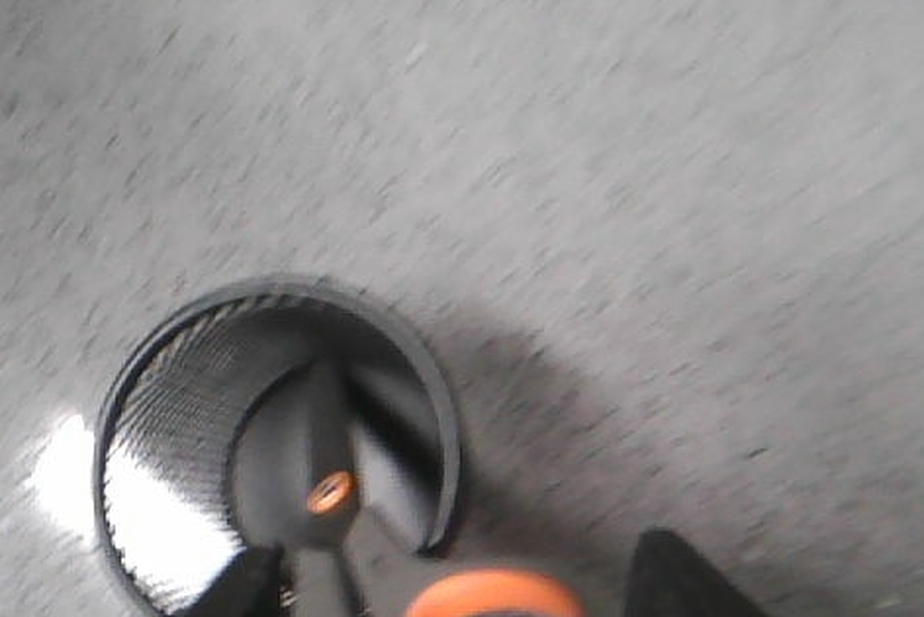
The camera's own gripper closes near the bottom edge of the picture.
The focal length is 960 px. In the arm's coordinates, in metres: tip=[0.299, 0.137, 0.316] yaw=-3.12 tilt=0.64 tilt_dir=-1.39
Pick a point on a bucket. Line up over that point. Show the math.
Bucket: pixel (139, 392)
Spot straight below the gripper: (500, 611)
Error right in the image ≈ -0.091 m
Error up in the image ≈ 0.056 m
Image right, in the arm's axes = (cos(yaw), sin(yaw)) = (cos(-3.12), sin(-3.12)) = (-1.000, -0.022)
Image up, in the arm's axes = (-sin(yaw), cos(yaw)) = (0.022, -1.000)
Move = error right × image right + error up × image up = -0.091 × (-1.000, -0.022) + 0.056 × (0.022, -1.000) = (0.092, -0.054) m
New position = tip + move = (0.299, 0.137) + (0.092, -0.054) = (0.391, 0.083) m
Distance to move = √(0.092² + (-0.054)²) = 0.107 m
Lined up to begin with (within 0.02 m)? 0.107 ≥ 0.02, so no
